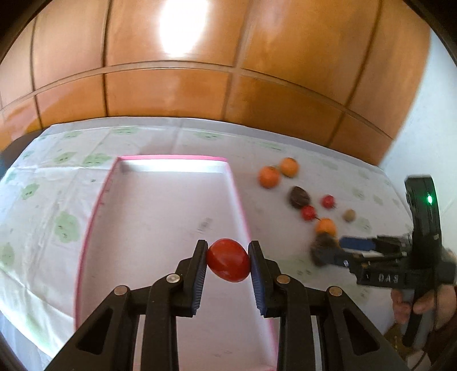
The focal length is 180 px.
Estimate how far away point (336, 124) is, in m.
0.484
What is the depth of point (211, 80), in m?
0.387
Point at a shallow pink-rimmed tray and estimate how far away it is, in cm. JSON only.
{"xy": [156, 205], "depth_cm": 22.9}
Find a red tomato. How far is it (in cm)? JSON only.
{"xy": [227, 259], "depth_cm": 9.8}
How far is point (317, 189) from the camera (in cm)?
34.4
